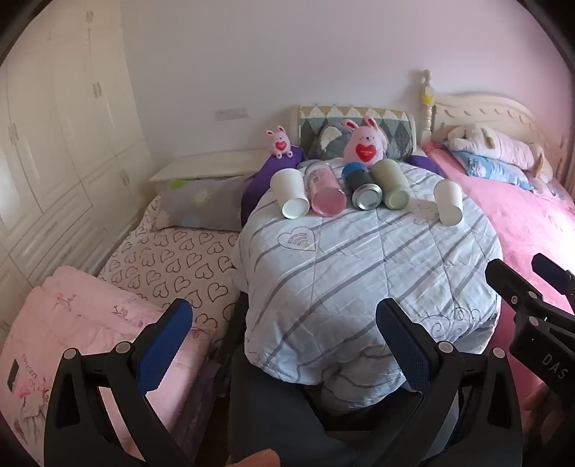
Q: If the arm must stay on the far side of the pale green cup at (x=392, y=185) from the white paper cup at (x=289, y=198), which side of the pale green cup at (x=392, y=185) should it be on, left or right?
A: right
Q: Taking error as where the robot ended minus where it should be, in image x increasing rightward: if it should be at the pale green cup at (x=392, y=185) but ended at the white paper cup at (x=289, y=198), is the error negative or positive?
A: negative
